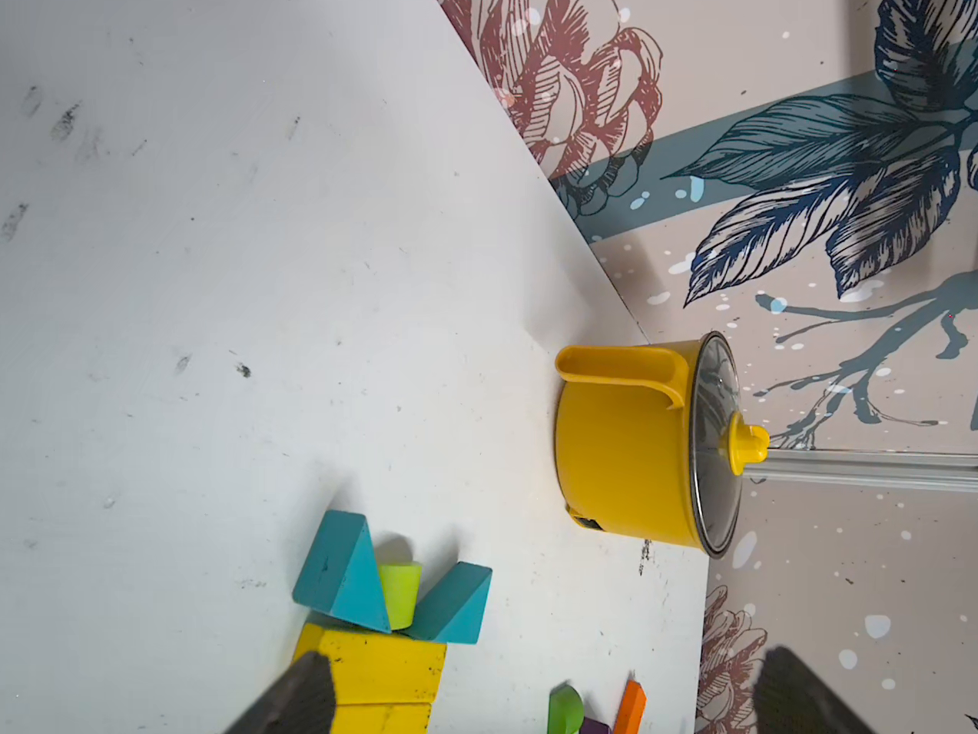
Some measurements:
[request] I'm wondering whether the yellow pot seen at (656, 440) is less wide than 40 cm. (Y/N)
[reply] Y
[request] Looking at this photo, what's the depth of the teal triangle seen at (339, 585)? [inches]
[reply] 9.0
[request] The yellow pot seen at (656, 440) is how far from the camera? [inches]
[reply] 14.9
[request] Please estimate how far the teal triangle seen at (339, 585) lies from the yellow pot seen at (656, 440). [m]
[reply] 0.233
